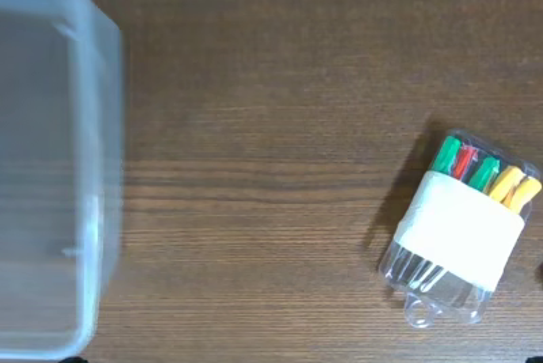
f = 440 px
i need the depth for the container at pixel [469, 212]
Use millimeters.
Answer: ~277 millimeters
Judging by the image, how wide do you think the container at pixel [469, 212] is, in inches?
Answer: ~2.7 inches
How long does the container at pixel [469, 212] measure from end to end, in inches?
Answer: ~5.2 inches
